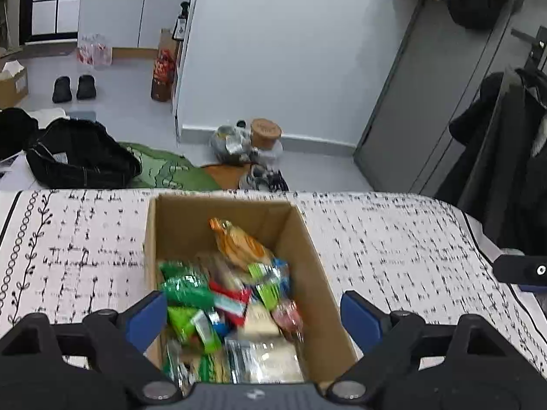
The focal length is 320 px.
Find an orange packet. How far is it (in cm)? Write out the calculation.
Position in the image: (243, 243)
Endpoints: (209, 226), (259, 263)
Size in pixels = √((259 - 209)² + (263 - 226)²) = 62 px
Physical size ≈ 6.4 cm
Depth = focal length × physical size / size in pixels = 320 × 6.4 / 62 = 33.0 cm
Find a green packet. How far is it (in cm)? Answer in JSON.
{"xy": [186, 291], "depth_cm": 27.2}
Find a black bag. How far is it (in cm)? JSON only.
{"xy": [84, 154], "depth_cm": 91.5}
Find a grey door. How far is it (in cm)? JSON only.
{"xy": [453, 80], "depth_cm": 101.4}
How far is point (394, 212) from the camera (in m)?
0.532
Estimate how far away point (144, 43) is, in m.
2.047
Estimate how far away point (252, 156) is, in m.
1.334
